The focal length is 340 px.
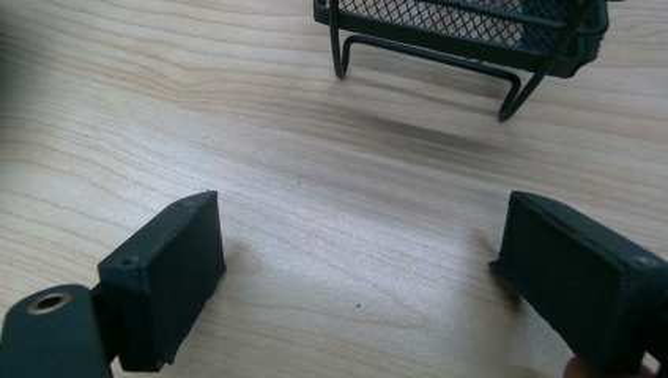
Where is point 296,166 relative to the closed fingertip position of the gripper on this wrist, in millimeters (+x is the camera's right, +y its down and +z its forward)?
(-21, -16, 4)

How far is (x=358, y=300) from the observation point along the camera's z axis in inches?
3.76

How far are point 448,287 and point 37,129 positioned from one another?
152 mm

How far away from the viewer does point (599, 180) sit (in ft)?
0.37

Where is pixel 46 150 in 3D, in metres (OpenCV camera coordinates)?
(-0.101, -0.014, 0.120)

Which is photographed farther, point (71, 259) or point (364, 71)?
point (364, 71)

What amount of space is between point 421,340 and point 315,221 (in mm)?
45

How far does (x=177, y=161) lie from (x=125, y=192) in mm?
19

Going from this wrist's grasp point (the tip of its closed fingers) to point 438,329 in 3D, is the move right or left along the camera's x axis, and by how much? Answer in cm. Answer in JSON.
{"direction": "right", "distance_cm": 2.0}

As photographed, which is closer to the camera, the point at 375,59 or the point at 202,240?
the point at 202,240

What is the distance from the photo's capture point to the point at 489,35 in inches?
4.25

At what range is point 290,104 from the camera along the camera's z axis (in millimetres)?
129

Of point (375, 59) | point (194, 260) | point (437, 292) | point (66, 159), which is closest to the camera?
point (194, 260)

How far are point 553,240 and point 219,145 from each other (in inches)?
4.04

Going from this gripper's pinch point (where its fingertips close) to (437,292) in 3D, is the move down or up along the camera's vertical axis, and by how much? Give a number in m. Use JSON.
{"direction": "down", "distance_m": 0.021}

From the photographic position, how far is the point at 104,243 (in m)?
0.10

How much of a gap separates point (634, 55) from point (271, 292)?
0.17m

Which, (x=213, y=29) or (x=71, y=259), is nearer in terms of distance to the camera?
(x=71, y=259)

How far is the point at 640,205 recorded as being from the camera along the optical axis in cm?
10.9

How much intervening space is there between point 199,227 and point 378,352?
5.6cm

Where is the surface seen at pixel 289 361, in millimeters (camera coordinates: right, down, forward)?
(-11, 44, 88)

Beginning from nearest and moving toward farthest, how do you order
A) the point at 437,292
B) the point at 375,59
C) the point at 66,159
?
the point at 437,292, the point at 66,159, the point at 375,59

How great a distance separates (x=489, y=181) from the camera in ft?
0.37

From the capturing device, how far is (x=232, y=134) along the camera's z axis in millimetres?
123

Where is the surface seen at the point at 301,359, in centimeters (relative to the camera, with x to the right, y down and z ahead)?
(-0.8, 4.4, 8.8)

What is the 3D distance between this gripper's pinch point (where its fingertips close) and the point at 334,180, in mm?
14

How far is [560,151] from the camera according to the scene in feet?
0.39
